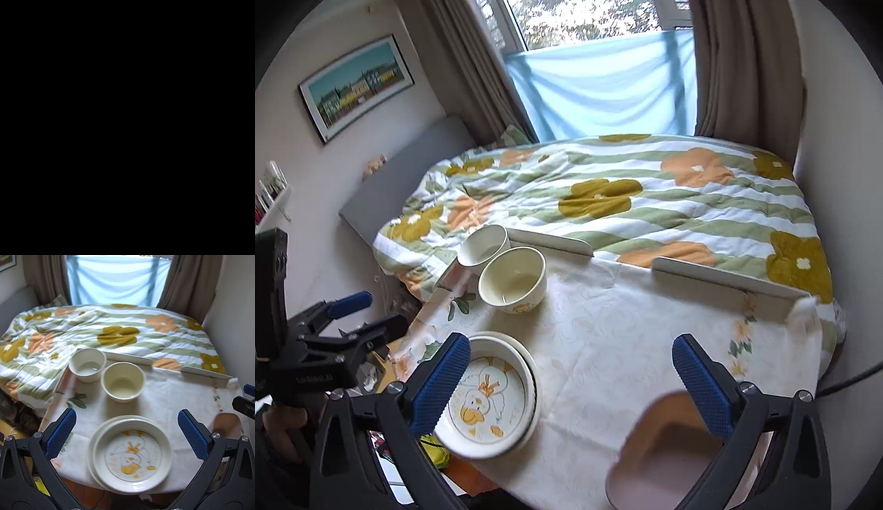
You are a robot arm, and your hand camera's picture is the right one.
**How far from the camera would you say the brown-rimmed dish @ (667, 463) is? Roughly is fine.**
Approx. 18 centimeters

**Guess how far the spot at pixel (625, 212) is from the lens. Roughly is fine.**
Approx. 71 centimeters

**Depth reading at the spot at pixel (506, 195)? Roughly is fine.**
Approx. 101 centimeters

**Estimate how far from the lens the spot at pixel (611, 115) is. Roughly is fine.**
Approx. 121 centimeters

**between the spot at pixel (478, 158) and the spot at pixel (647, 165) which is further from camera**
The spot at pixel (478, 158)

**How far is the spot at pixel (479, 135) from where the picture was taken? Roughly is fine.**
Approx. 148 centimeters

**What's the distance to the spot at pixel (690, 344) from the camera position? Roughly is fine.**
Approx. 10 centimeters

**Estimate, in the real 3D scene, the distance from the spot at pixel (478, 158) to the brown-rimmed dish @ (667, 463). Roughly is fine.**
Approx. 157 centimeters

